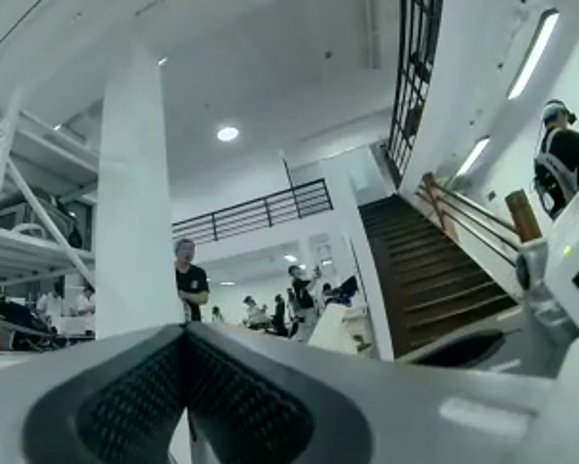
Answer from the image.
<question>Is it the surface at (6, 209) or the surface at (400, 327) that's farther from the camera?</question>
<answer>surface at (400, 327)</answer>
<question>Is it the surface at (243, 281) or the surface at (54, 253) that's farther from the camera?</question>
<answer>surface at (243, 281)</answer>
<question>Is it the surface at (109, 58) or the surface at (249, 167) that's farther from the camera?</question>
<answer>surface at (249, 167)</answer>
